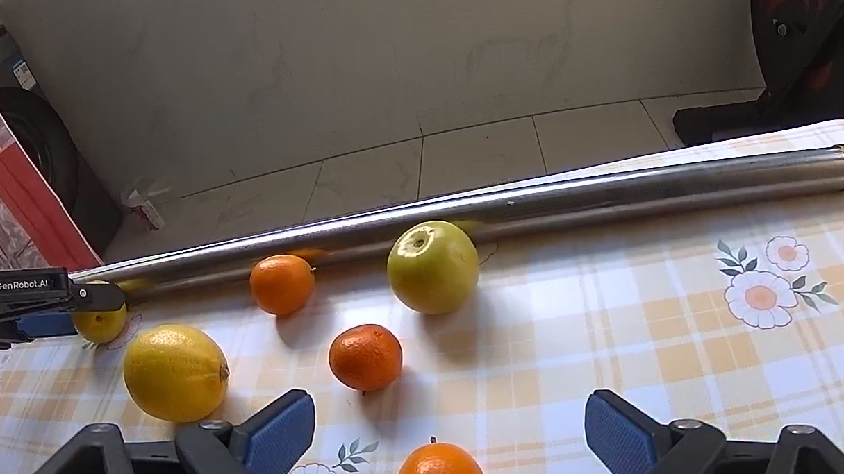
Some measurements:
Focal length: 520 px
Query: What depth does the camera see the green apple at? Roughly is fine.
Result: 25 centimeters.
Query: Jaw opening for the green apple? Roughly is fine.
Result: 5 centimeters.
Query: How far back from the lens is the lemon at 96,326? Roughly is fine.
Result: 31 centimeters.
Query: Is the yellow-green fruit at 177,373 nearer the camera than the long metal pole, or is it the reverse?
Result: The yellow-green fruit.
